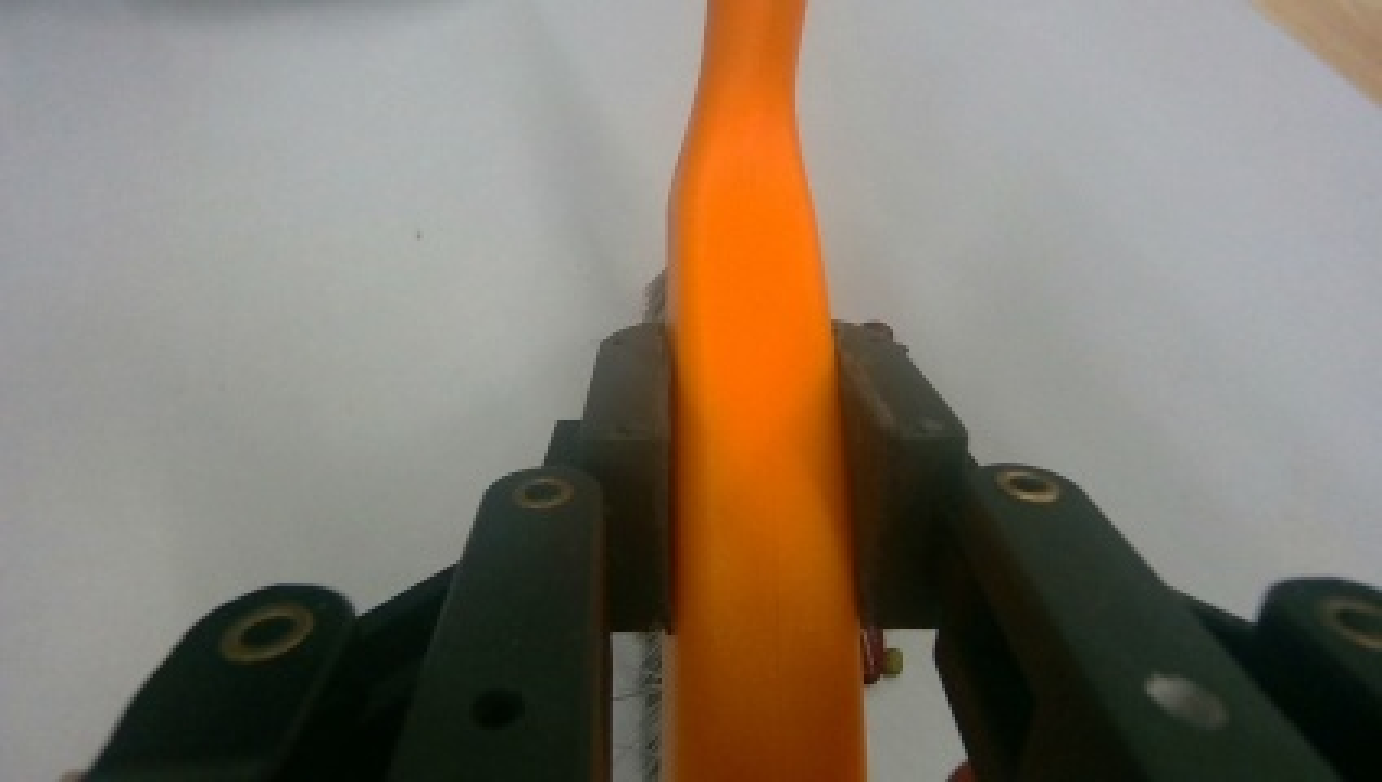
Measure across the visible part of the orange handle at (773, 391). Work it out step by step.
True span ~ 2.0 cm
Endpoints: (676, 391), (836, 391)
Span in the image = 836 - 676 = 160 px
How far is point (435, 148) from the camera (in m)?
0.211
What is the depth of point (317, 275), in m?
0.192
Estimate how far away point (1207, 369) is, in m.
0.185
